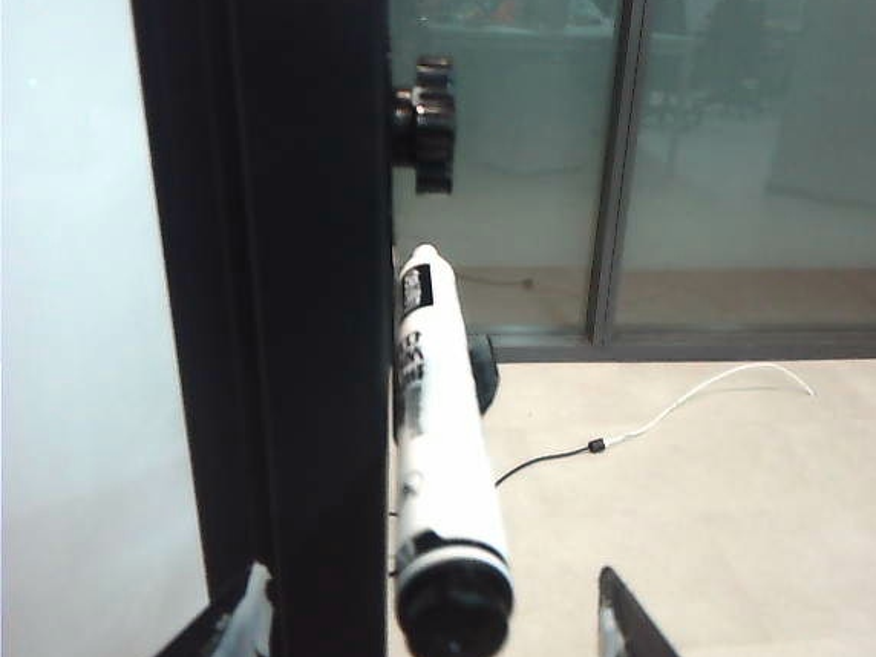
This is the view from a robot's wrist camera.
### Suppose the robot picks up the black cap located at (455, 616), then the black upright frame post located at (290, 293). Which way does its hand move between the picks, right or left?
left

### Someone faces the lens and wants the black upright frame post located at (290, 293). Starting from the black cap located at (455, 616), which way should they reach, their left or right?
right

